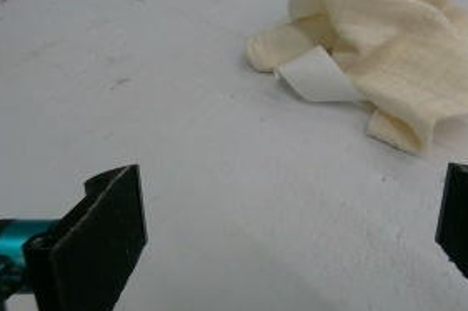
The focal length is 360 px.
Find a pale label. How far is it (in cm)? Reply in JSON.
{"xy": [317, 77], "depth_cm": 21.7}
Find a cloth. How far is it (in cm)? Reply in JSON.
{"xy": [390, 40], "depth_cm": 22.1}
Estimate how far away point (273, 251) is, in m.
0.160
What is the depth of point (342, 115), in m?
0.220
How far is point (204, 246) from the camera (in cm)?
16.3
